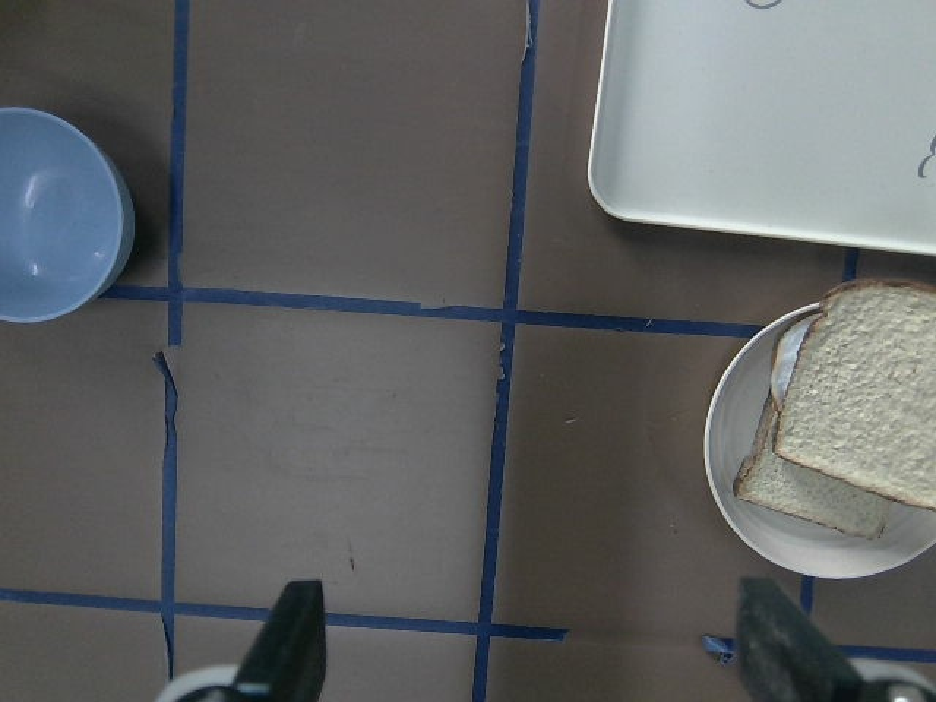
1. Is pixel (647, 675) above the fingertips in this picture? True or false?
false
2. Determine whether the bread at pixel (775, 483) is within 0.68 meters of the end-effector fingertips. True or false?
true
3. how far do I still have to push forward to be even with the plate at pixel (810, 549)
about 0.321 meters
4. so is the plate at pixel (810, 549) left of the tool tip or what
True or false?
false
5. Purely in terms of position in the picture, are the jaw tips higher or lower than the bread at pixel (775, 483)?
lower
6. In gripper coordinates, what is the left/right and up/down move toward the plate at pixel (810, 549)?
0.231 meters to the right and 0.121 meters down
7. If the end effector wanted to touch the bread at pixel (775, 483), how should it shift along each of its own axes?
0.202 meters to the right, 0.071 meters down and 0.319 meters forward
